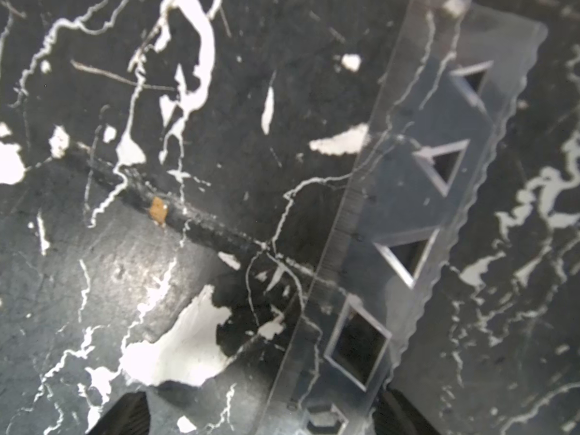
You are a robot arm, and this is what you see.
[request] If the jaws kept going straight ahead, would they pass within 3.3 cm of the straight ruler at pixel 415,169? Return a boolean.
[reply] False
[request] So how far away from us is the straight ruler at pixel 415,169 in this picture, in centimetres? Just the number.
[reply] 8.4
